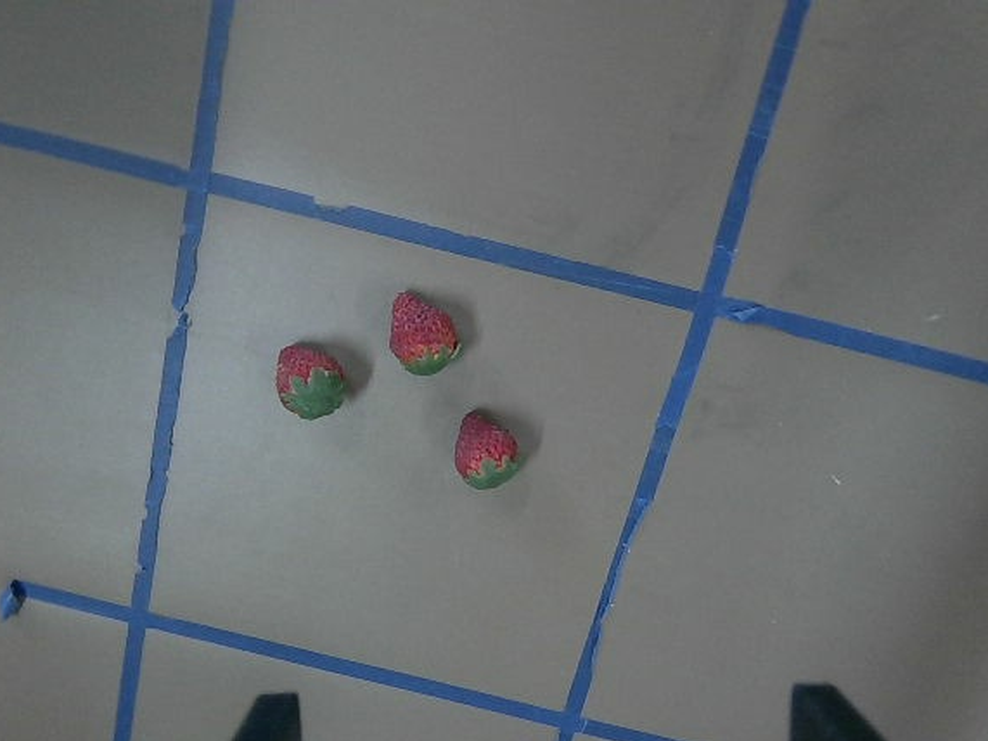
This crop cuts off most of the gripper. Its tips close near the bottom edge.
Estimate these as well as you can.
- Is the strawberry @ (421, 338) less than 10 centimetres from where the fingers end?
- no
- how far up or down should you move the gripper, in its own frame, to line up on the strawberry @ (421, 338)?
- up by 7.3 centimetres
